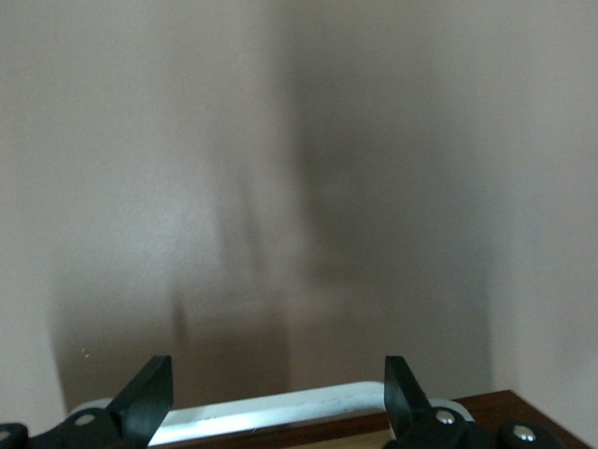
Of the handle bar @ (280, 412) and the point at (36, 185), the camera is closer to the handle bar @ (280, 412).
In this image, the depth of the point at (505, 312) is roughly 319 millimetres.
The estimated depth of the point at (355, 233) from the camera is 296 millimetres.
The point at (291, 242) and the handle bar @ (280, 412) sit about 145 millimetres from each other.
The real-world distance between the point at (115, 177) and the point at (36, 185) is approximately 56 millimetres.
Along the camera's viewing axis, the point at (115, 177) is 270 millimetres out.
